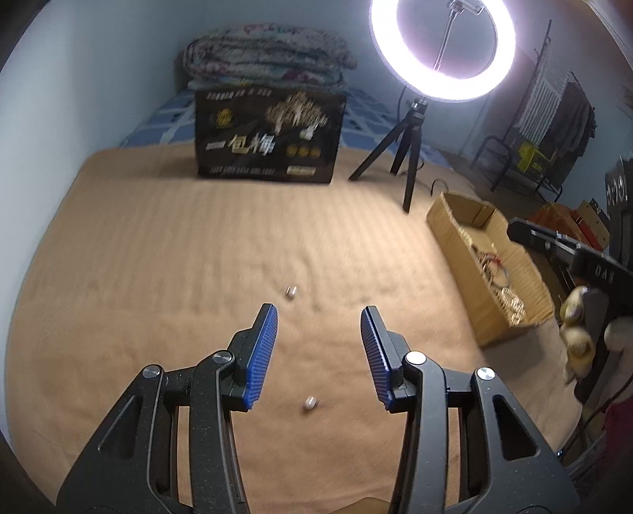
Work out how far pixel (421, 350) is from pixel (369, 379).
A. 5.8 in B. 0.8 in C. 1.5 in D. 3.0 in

D

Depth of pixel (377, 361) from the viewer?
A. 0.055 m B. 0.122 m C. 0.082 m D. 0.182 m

C

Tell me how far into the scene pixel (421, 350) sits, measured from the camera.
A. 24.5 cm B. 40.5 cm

A

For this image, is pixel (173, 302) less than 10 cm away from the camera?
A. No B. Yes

A

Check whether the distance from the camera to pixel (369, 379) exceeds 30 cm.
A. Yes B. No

B

